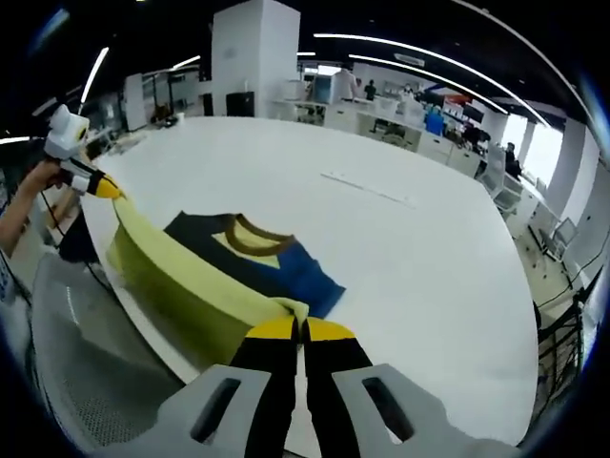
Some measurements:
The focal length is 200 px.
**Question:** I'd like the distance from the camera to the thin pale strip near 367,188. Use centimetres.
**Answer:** about 53.8 centimetres

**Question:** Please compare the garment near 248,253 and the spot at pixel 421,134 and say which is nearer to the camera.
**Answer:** the garment near 248,253

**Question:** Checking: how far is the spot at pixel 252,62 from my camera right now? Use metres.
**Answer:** about 2.037 metres

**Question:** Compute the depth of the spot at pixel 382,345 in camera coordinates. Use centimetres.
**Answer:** about 22.5 centimetres

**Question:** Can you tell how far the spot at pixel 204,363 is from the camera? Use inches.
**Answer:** about 7.6 inches

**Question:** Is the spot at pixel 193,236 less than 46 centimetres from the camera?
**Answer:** yep

